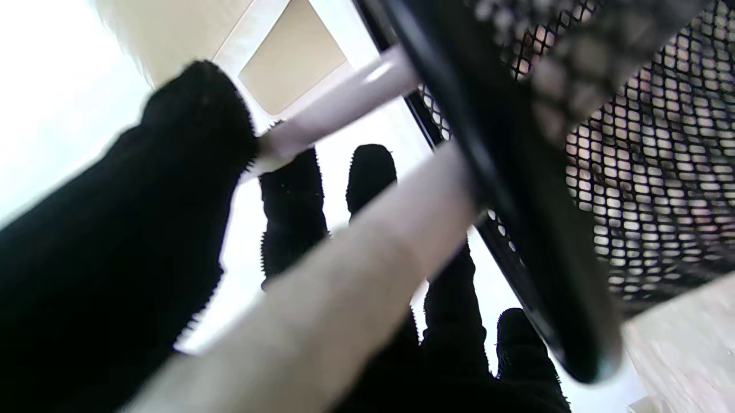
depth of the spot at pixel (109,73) Approximately 0.362m.
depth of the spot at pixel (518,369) Approximately 0.114m.
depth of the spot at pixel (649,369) Approximately 0.358m.
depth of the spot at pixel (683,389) Approximately 0.294m.
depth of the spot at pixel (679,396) Approximately 0.311m.
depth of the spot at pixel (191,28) Approximately 0.354m.
